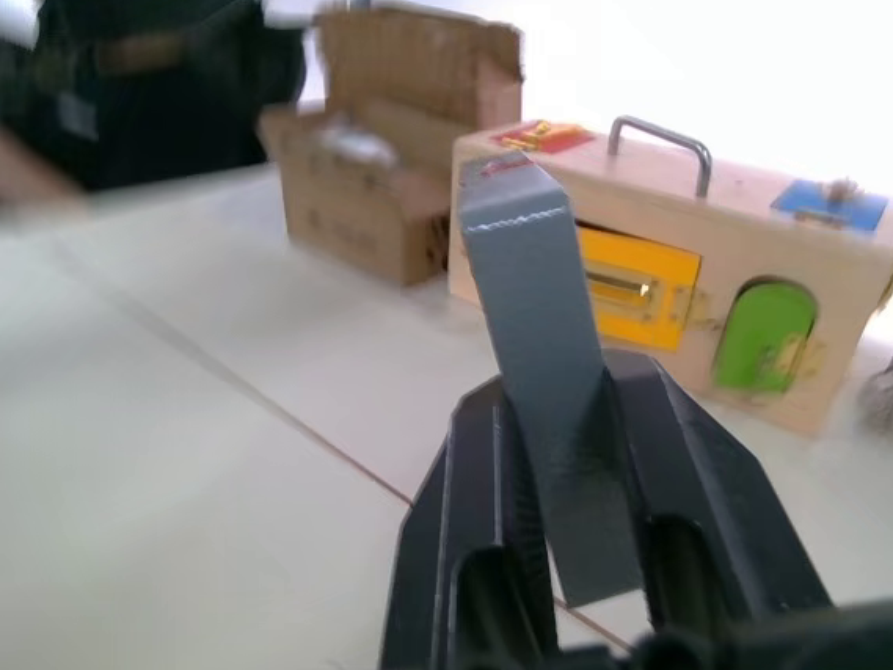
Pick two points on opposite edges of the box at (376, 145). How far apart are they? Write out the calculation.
Actual span ≈ 23.5 cm
Edge pixels: (324, 250), (443, 13)
Apparent span = √((443 − 324)² + (250 − 13)²) = 265 px
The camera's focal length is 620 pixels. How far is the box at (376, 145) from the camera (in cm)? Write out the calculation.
Distance = focal length × actual span / apparent span = 620 × 23.5 / 265 = 55.0 cm
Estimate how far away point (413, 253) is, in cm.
52.1
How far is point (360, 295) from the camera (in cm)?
49.9
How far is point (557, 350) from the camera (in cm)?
8.7
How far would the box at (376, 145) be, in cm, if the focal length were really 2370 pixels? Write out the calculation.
Distance = focal length × actual span / apparent span = 2370 × 23.5 / 265 = 210.2 cm
